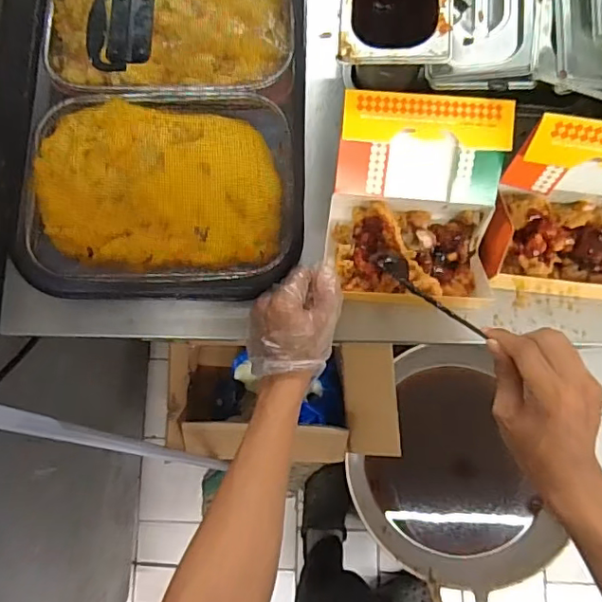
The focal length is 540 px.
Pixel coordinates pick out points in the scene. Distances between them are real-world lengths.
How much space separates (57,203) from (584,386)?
0.543 metres

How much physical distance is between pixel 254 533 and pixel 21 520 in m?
0.429

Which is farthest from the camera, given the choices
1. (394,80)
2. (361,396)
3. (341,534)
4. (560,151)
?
(341,534)

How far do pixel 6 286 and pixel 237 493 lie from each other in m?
0.386

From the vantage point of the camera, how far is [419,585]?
1.365 meters

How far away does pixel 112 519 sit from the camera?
1090 mm

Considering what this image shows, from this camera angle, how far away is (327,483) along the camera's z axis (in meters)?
1.440

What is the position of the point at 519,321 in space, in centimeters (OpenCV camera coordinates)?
(24.9, 2.3, 64.5)

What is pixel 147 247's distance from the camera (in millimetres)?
596

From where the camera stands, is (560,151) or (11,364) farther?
(11,364)

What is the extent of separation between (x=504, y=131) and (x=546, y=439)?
31.4 centimetres

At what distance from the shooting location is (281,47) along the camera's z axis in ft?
2.099

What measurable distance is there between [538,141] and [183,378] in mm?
894

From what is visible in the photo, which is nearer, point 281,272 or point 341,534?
point 281,272

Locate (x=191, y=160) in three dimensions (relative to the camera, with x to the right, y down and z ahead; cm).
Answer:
(-12.4, -15.8, 59.4)

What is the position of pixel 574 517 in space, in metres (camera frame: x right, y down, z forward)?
(0.209, 0.165, 0.443)

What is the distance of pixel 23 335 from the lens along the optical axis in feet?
2.151

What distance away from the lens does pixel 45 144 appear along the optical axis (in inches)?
23.46

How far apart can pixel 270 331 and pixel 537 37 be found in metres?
0.408

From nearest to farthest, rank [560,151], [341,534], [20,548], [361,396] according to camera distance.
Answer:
[560,151] < [20,548] < [361,396] < [341,534]

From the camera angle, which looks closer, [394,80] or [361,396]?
[394,80]

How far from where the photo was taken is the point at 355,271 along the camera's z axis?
2.063ft

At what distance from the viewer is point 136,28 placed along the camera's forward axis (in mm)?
489
